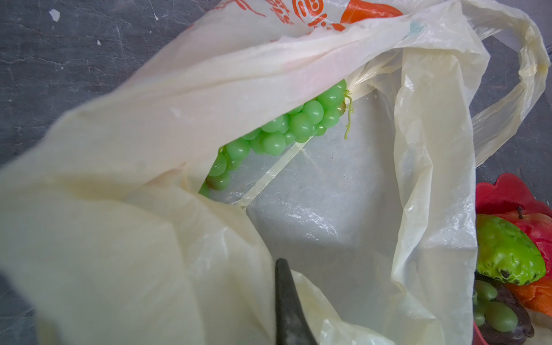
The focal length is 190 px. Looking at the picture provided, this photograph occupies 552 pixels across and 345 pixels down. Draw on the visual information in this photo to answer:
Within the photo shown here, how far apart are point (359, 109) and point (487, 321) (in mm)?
234

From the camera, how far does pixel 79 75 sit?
0.15 m

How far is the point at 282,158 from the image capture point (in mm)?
194

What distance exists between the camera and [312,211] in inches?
7.59

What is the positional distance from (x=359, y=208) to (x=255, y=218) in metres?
0.12

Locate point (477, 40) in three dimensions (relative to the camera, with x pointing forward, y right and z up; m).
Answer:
(0.148, 0.155, 0.089)

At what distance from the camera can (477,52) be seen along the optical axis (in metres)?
0.15

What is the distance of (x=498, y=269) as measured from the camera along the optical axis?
0.19 meters

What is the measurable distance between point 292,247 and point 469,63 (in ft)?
0.68

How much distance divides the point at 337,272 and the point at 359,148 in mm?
131

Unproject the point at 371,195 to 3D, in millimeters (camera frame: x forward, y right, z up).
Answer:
(222, 110, -33)

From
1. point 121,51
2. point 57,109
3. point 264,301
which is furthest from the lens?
point 121,51

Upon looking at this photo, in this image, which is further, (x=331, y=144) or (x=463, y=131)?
(x=331, y=144)

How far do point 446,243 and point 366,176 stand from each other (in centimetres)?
8.9

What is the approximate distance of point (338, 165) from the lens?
0.22 metres

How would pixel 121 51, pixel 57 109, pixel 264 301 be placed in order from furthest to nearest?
pixel 121 51 → pixel 57 109 → pixel 264 301

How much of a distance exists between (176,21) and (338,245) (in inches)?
10.35

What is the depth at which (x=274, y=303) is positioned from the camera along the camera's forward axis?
0.227ft

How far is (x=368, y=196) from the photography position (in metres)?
0.22

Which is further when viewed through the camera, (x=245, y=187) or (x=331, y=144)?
(x=331, y=144)

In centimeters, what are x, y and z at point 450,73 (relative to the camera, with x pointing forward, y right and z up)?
(15.7, 14.3, 7.0)

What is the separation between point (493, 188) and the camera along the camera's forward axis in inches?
9.19

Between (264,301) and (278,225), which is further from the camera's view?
(278,225)
